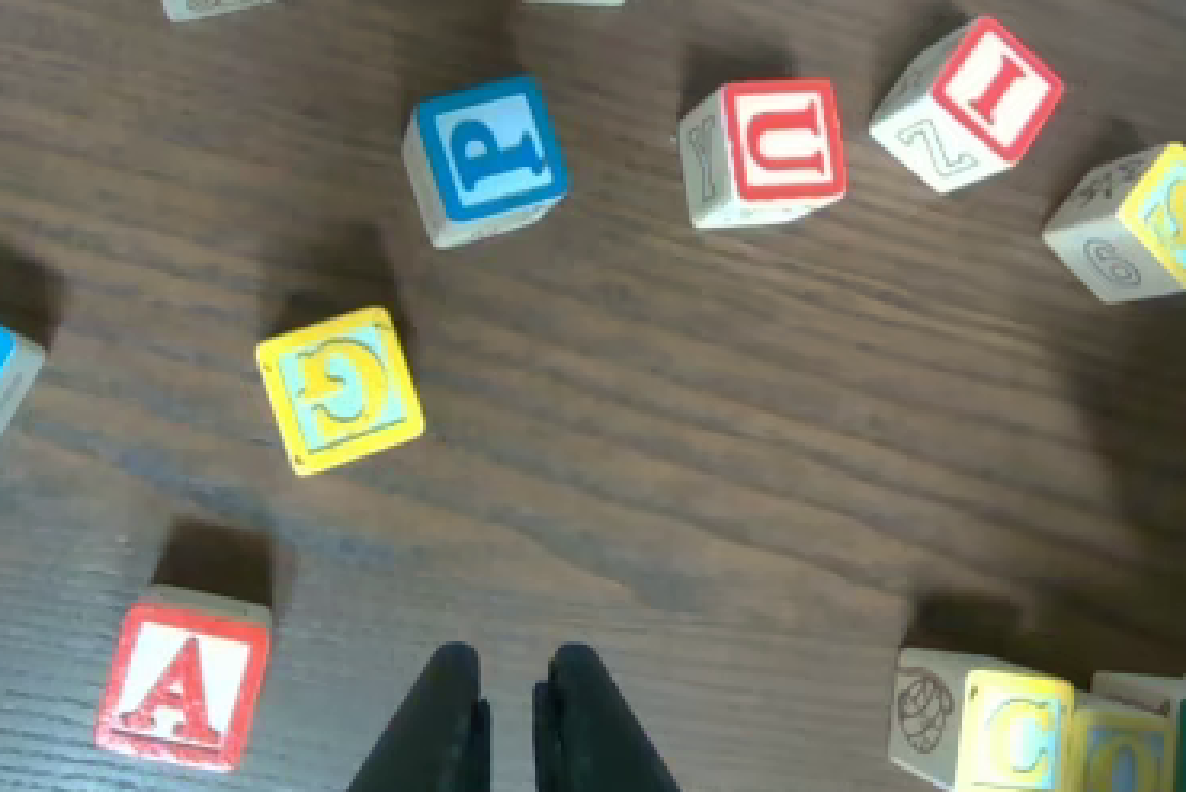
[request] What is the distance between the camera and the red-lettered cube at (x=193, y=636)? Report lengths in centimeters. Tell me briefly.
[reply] Measured from the camera, the red-lettered cube at (x=193, y=636) is 21.4 centimeters away.
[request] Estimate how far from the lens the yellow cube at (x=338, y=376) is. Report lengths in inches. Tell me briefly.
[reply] From the viewpoint of this photo, the yellow cube at (x=338, y=376) is 8.9 inches away.
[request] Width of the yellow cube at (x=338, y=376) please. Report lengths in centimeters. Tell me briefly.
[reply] The estimated width of the yellow cube at (x=338, y=376) is 3.0 centimeters.
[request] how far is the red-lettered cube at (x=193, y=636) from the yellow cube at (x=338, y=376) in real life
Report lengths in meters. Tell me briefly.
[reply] The yellow cube at (x=338, y=376) and the red-lettered cube at (x=193, y=636) are 0.061 meters apart.
